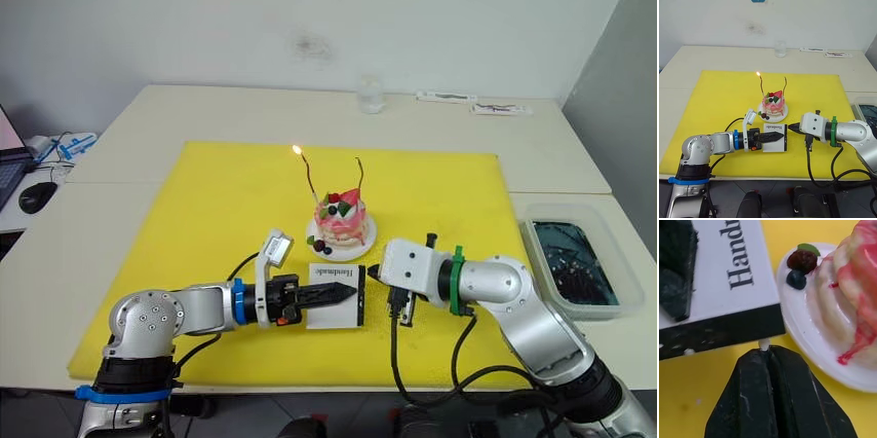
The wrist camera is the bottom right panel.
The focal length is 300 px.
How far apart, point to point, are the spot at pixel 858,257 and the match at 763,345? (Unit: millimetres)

93 millimetres

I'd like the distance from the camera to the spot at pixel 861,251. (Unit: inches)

6.6 inches

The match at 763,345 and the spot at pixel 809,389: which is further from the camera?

The match at 763,345

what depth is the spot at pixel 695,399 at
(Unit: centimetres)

14.8 centimetres

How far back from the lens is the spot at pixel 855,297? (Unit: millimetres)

169 millimetres

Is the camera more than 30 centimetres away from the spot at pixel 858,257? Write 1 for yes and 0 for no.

0

